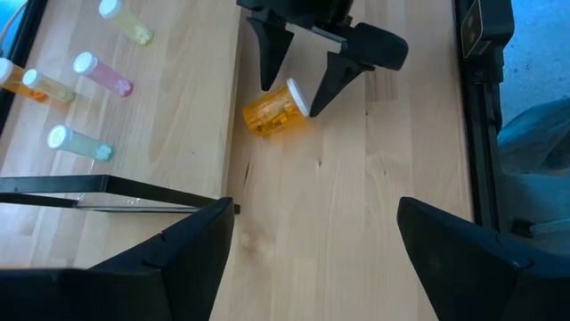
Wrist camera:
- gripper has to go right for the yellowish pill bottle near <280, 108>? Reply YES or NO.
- NO
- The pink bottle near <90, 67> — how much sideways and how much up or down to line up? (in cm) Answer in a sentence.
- Relative to where the gripper currently aims, the pink bottle near <90, 67> lies 23.4 centimeters left and 4.7 centimeters up.
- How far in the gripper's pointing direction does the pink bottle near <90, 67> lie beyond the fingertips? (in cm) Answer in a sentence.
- Moving straight along its axis, the tool tip reaches the level of the pink bottle near <90, 67> after 24.3 centimeters.
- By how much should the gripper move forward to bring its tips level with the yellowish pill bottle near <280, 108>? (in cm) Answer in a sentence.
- Projected onto the approach axis, the distance from the fingertips to the yellowish pill bottle near <280, 108> comes to 21.9 centimeters.
